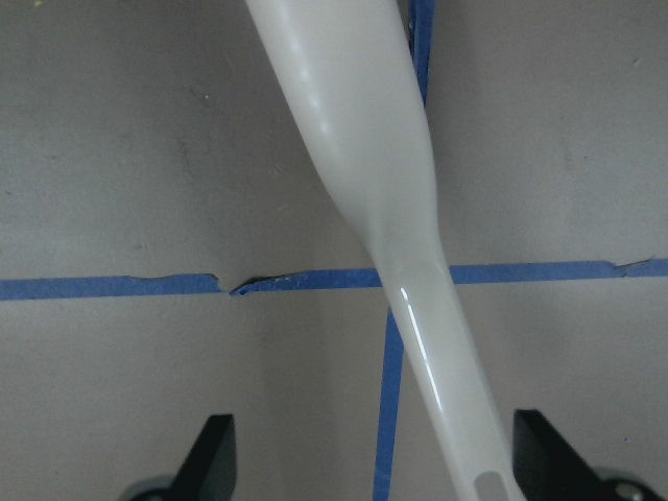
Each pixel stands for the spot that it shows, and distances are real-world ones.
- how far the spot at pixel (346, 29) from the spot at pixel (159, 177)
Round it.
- around 10 centimeters
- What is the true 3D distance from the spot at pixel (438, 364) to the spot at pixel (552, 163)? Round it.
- around 10 centimeters
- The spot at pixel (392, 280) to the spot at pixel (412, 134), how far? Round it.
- around 5 centimeters
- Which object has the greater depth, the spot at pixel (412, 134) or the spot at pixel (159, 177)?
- the spot at pixel (159, 177)
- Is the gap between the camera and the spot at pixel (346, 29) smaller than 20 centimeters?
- yes
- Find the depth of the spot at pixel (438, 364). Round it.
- around 18 centimeters
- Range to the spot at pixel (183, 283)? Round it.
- around 22 centimeters
